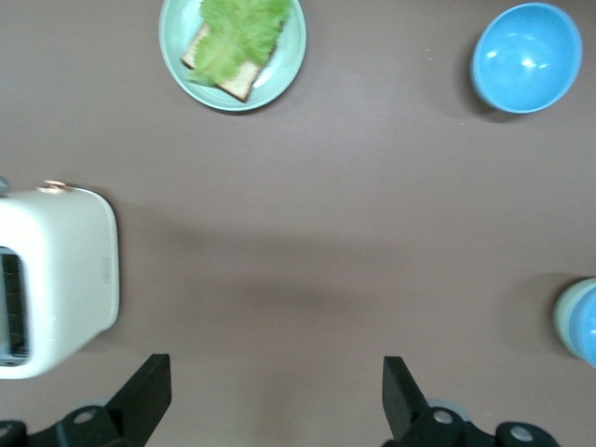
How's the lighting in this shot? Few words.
Fairly even, with soft shadows
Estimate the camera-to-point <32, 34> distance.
51.7 centimetres
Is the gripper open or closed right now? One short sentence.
The gripper is open.
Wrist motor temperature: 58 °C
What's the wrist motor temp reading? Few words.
58 °C
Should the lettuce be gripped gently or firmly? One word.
Gently
